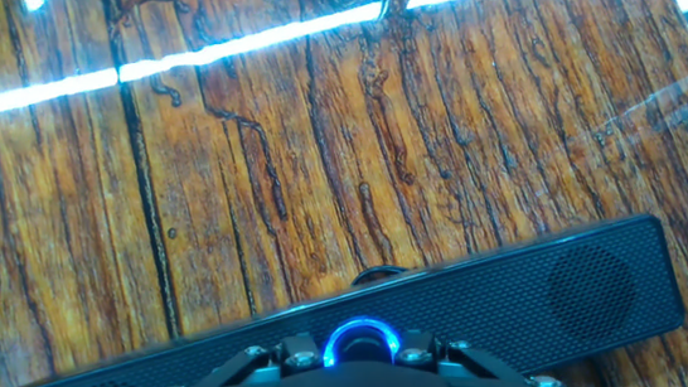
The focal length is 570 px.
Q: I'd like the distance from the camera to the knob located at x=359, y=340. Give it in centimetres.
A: 23.3 centimetres.
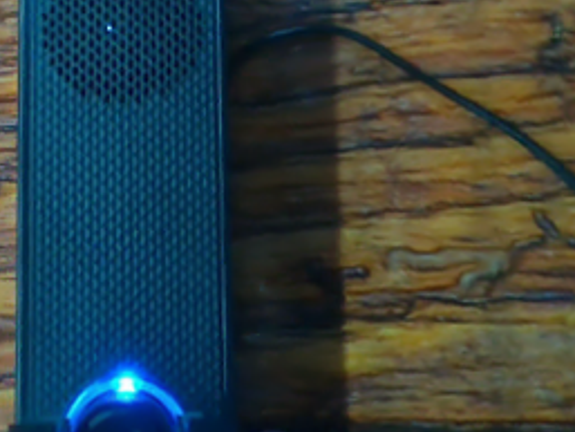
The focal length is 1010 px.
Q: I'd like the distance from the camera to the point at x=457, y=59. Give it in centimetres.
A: 33.7 centimetres.
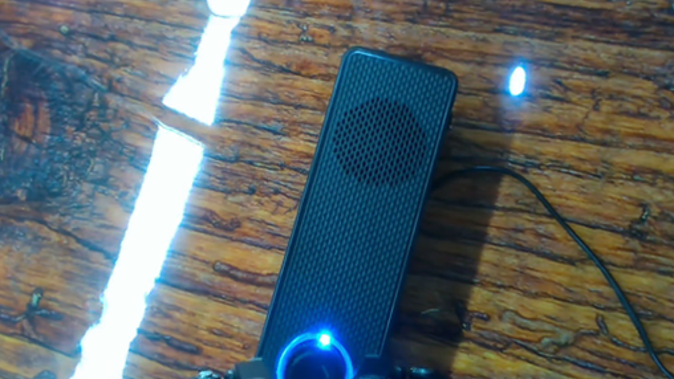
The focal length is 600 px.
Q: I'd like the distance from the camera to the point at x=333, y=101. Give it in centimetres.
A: 29.4 centimetres.
